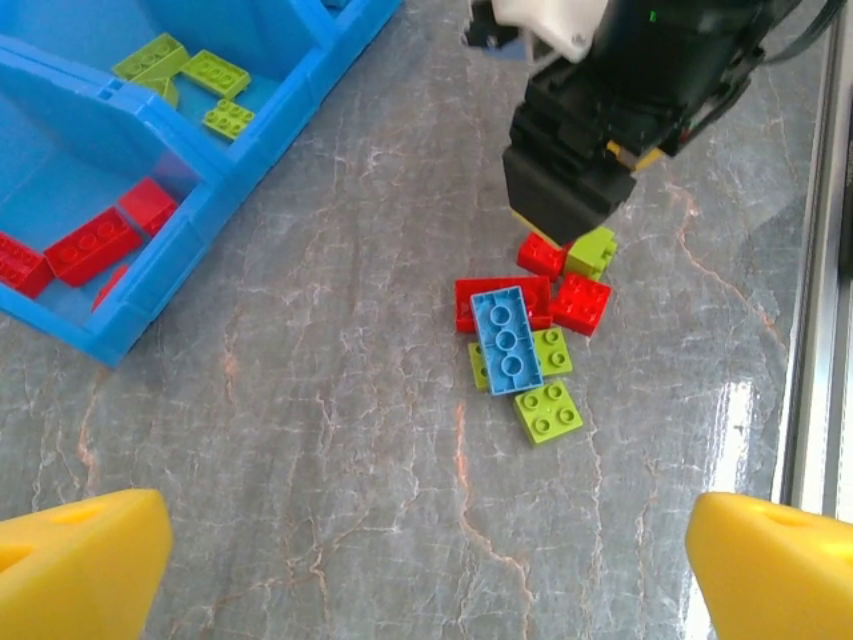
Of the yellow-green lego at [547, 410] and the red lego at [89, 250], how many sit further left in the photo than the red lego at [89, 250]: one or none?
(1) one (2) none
2
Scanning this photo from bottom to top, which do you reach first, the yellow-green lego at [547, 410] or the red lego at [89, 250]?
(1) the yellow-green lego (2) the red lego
1
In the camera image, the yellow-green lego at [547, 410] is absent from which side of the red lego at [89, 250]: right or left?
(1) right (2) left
2
